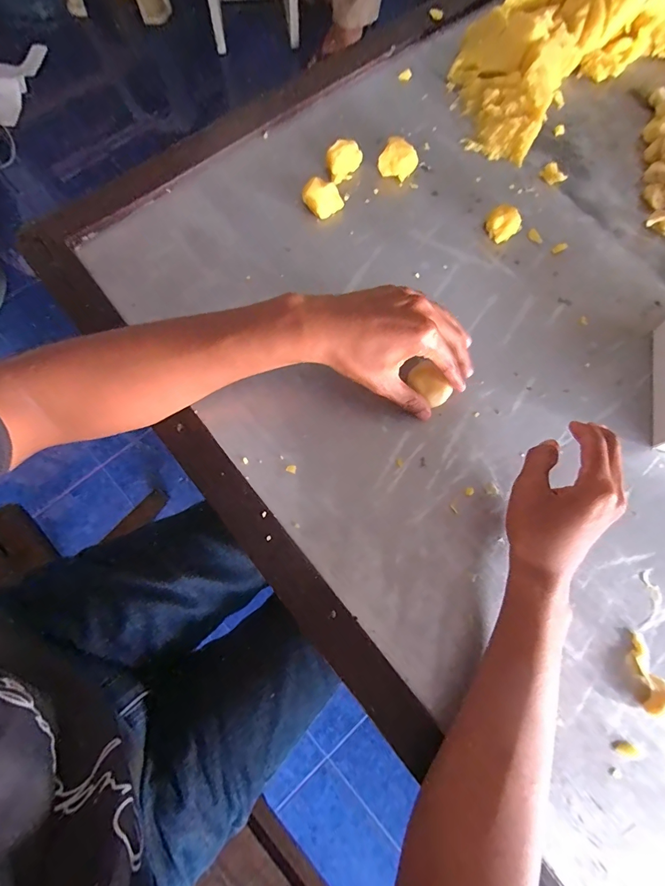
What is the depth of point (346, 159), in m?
0.399
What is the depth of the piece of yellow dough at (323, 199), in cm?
39.9
